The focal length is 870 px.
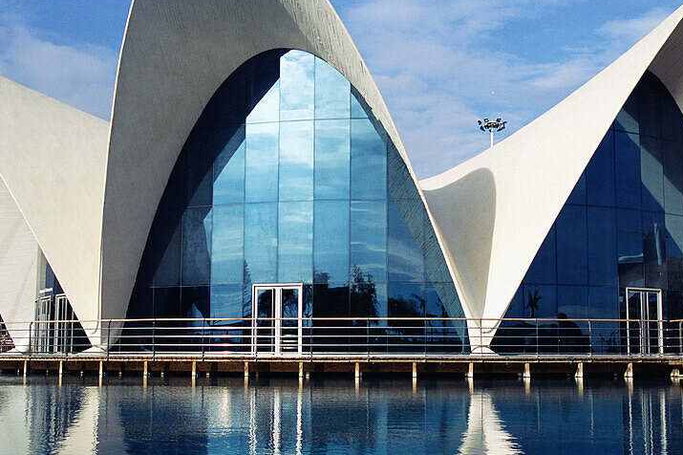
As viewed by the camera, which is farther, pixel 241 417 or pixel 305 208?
pixel 305 208

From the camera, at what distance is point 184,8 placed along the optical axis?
2277 cm

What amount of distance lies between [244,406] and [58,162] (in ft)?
43.3

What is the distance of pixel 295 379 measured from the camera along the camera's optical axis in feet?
69.7

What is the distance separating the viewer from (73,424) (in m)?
12.0

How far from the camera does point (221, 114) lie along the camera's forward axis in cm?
2539

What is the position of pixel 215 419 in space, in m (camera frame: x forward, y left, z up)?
(12.61, 1.83, -2.78)

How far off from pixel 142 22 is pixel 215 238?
6.28 meters

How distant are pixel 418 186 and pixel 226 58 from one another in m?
6.90

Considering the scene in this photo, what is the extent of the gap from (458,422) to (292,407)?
3.23m

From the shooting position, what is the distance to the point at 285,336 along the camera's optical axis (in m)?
23.7

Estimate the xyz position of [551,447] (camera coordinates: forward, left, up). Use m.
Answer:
(9.75, -2.37, -2.49)

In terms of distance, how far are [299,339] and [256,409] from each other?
9453 mm

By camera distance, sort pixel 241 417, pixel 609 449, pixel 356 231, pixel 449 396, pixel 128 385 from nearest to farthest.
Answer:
pixel 609 449 → pixel 241 417 → pixel 449 396 → pixel 128 385 → pixel 356 231

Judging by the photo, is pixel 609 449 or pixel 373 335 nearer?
pixel 609 449

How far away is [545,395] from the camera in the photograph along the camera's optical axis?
54.6 ft

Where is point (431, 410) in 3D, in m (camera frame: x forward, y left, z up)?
(13.79, -1.43, -2.92)

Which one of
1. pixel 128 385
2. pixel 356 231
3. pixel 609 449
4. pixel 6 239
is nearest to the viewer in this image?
pixel 609 449

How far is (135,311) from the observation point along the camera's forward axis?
83.7 ft

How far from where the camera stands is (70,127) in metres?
26.2

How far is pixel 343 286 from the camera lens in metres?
23.4

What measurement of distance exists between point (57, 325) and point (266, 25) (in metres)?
11.2

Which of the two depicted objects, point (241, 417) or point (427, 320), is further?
point (427, 320)
